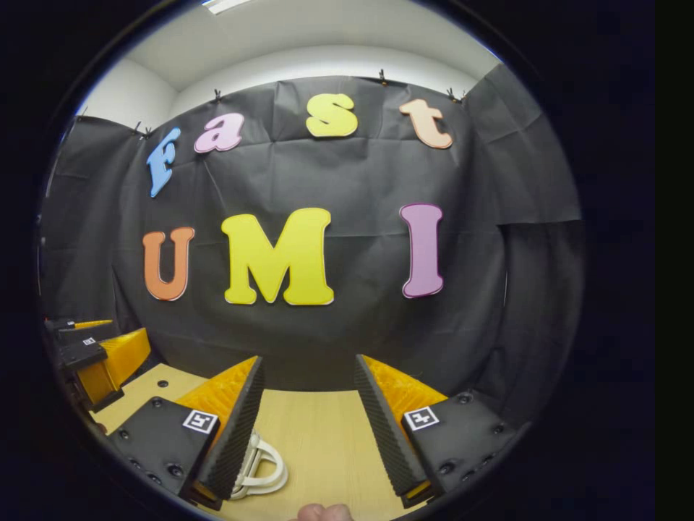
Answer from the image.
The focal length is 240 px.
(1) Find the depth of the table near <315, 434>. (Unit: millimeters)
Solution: 494 mm
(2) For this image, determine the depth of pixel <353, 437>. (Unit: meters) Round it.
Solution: 0.49 m
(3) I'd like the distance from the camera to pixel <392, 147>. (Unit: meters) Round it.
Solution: 0.75 m
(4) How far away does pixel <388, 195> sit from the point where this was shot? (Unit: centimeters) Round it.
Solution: 74 cm
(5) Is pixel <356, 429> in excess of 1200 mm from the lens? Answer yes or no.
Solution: No
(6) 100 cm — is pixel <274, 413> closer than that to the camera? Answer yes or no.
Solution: Yes
